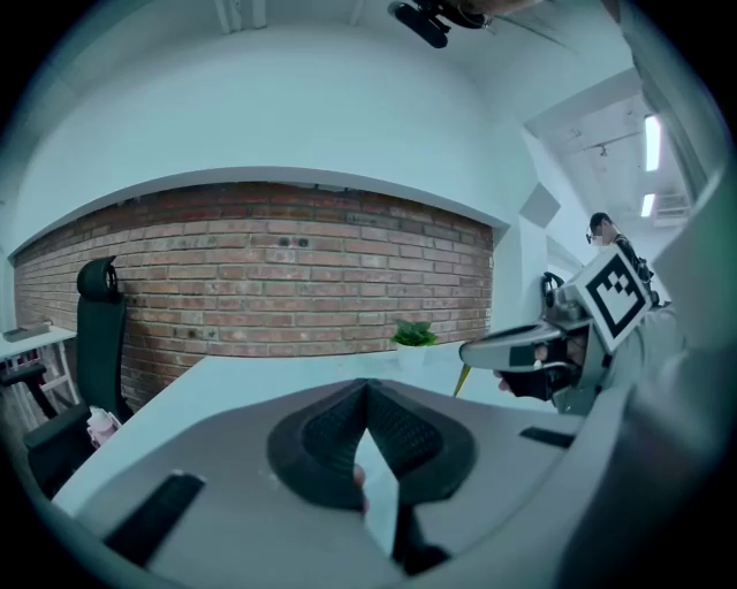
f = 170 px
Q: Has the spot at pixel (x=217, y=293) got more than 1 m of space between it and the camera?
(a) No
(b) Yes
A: (a) No
